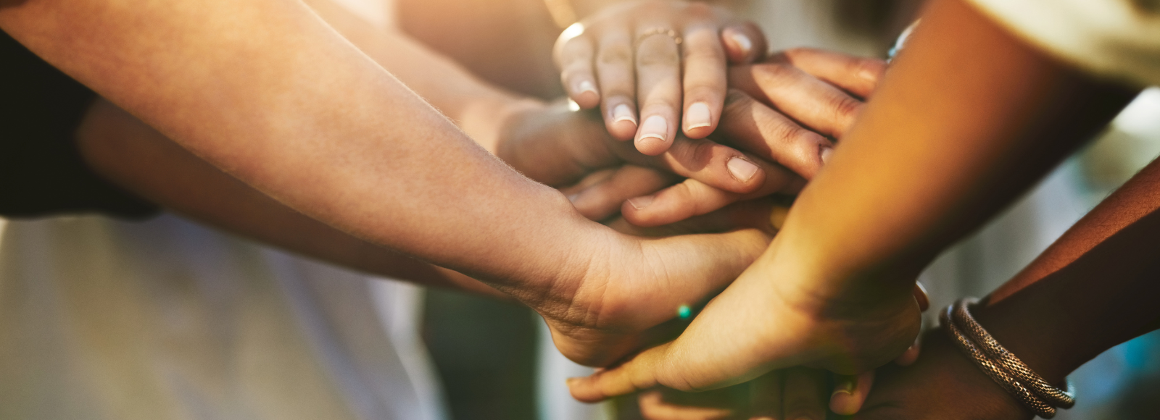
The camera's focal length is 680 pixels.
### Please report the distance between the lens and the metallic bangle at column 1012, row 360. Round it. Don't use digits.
Thirty-one centimetres

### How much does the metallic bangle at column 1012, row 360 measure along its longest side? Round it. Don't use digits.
Seven centimetres

